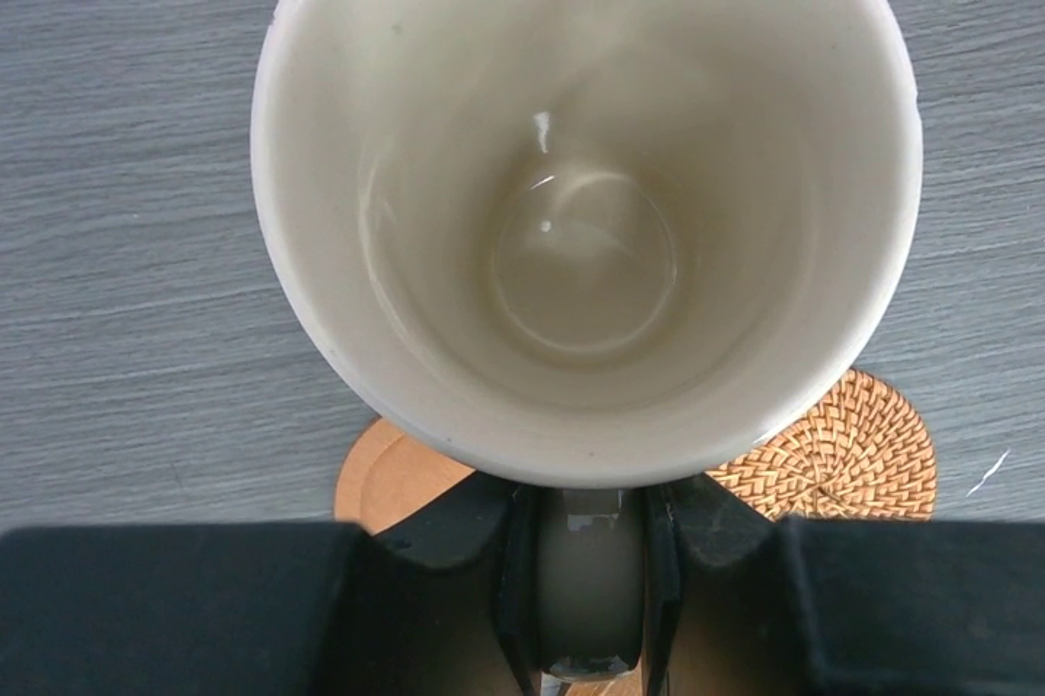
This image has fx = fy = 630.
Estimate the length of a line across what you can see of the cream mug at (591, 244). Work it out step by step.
Real size ≈ 8.6 cm
Opposite edges: (266, 244), (909, 244)
Size in pixels = 909 - 266 = 643 px
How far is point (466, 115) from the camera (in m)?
0.123
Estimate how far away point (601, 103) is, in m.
0.143
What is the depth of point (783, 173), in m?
0.112
